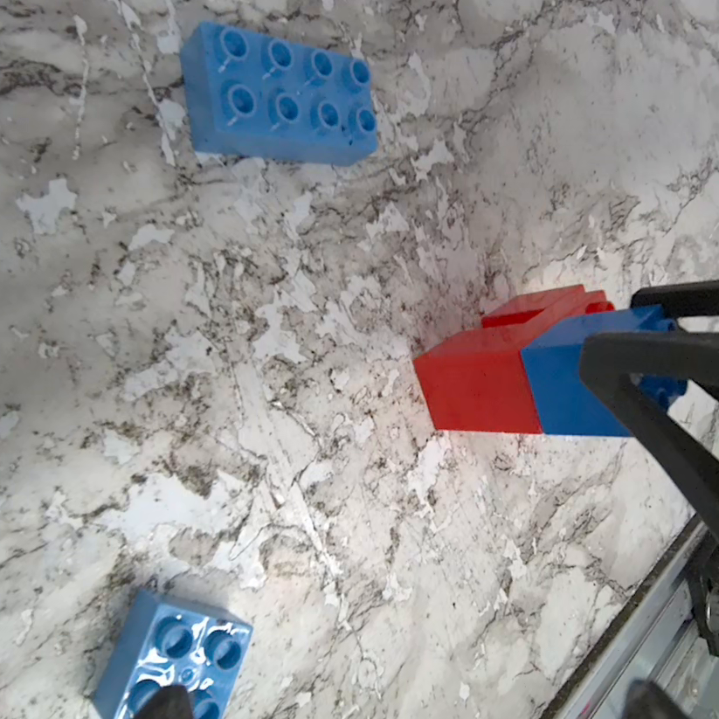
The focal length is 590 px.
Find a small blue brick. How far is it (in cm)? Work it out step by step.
Location: (179, 657)
Edges: (112, 651), (231, 692)
Size in the image = √((231 - 112)² + (692 - 651)²) = 126 px
Actual size ≈ 3.6 cm
Distance = focal length · actual size / size in the image = 590 · 3.6 / 126 = 16.9 cm
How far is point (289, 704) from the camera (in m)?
0.212
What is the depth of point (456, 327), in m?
0.275
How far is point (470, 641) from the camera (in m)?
0.271
